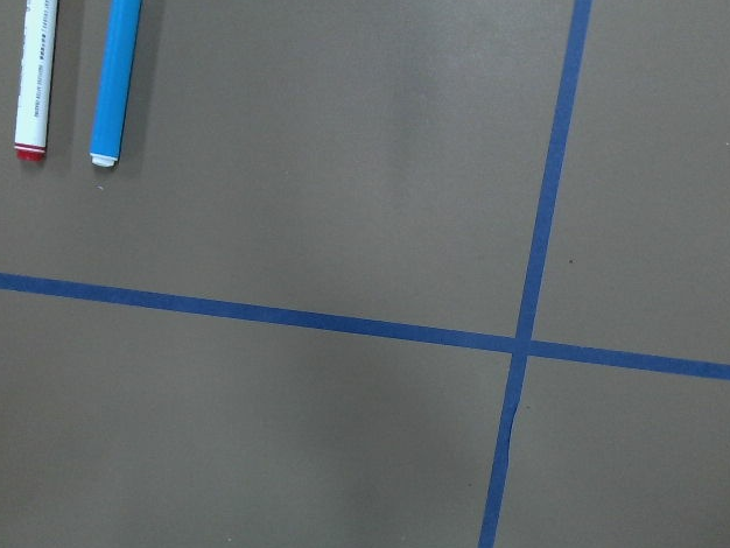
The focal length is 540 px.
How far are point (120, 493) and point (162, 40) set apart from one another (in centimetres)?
28.6

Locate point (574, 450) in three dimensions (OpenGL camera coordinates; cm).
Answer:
(13.4, -11.3, -34.6)

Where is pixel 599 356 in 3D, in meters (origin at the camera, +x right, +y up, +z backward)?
(0.147, -0.052, -0.338)

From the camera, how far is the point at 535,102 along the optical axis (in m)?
0.32

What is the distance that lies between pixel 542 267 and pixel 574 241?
2.4 centimetres

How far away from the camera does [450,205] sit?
32.6 cm

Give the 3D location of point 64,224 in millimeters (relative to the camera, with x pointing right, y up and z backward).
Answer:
(-184, 30, -328)

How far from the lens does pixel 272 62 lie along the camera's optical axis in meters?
0.32

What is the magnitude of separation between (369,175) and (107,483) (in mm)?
260

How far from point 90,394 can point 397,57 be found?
0.28 m

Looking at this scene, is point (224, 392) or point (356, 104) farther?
point (224, 392)

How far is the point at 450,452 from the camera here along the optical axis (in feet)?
1.14

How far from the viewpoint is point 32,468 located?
1.141 feet

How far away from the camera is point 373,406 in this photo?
34.2 cm

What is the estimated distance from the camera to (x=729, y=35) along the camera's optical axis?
314 millimetres

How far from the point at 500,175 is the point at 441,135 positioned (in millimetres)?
43

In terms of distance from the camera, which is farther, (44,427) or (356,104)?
(44,427)

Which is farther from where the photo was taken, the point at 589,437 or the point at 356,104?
the point at 589,437

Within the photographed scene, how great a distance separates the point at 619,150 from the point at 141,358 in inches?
12.60

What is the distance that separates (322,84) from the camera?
0.32 m

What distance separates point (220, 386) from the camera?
0.34 meters
